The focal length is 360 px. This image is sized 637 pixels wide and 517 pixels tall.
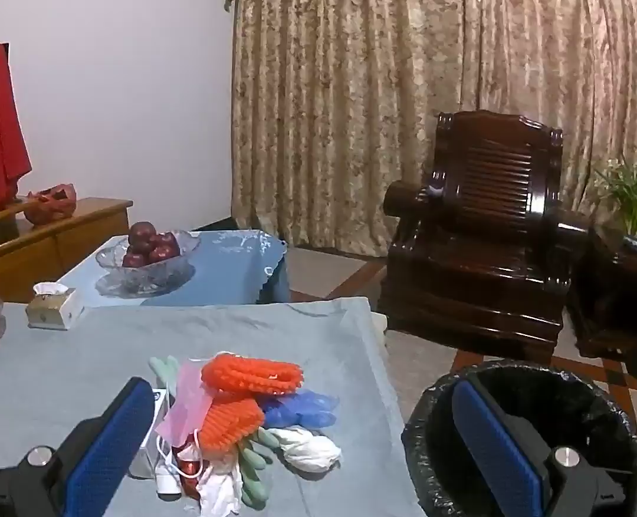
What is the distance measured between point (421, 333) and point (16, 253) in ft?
5.619

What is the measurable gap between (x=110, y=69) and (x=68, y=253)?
1135mm

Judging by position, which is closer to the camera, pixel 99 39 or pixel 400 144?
pixel 99 39

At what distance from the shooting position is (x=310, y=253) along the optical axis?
2508 mm

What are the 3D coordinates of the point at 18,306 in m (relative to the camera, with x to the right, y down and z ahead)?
(-0.760, 0.107, 0.683)

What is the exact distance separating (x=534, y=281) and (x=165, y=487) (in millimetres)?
1331

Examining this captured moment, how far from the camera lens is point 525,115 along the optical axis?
1668 millimetres

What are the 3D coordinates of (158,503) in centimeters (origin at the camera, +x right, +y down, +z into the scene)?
(-16.9, 25.8, 29.4)

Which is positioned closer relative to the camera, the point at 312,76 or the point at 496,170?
the point at 496,170

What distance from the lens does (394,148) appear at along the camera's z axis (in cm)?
217.3

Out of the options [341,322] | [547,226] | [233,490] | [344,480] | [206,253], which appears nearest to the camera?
[233,490]

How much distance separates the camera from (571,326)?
1517 millimetres

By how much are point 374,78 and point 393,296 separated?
1406 millimetres

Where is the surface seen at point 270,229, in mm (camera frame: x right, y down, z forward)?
(-359, -219, 2713)

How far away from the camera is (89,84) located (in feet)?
5.006

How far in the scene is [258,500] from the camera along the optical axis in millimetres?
297

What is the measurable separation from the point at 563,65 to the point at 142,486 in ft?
7.740

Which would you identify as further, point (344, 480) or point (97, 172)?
point (97, 172)

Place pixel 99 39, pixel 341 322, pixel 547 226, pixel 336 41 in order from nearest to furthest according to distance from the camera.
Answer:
pixel 341 322 < pixel 547 226 < pixel 99 39 < pixel 336 41

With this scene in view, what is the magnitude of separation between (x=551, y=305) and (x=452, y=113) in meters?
1.215

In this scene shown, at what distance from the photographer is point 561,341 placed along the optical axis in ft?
4.643

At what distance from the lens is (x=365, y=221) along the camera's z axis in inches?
94.30

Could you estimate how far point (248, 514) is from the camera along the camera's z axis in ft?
0.967
